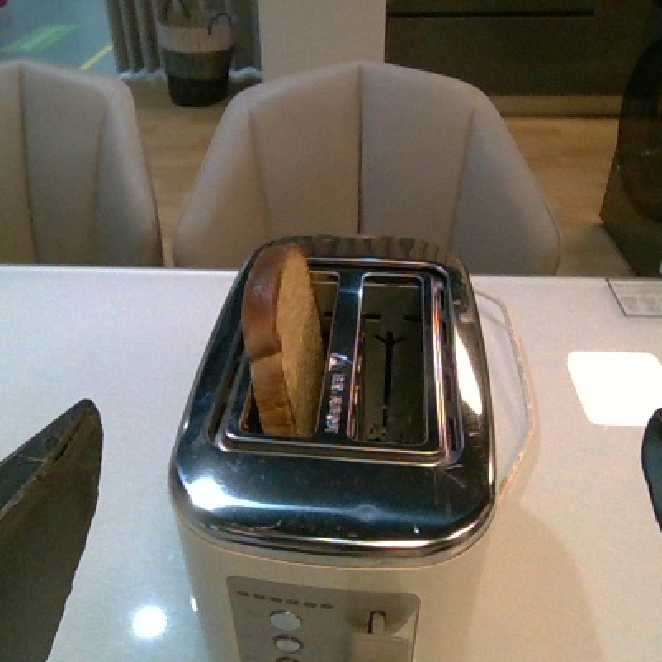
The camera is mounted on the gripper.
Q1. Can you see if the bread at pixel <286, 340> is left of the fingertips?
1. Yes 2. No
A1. 1

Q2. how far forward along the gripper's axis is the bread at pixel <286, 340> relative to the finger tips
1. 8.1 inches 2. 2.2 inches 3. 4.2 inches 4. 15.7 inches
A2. 1

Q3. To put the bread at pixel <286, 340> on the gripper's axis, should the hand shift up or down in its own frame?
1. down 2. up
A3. 1

